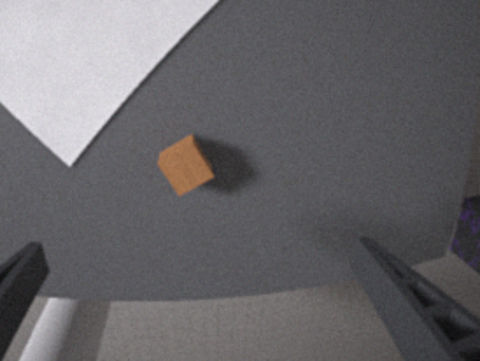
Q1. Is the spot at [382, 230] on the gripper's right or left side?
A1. Right.

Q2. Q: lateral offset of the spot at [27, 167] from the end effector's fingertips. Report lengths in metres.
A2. 0.110 m left.

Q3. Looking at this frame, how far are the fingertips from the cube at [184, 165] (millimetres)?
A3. 76 mm.

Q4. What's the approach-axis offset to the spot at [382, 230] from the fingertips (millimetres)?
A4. 100 mm.

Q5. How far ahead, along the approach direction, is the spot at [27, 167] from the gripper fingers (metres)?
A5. 0.092 m.

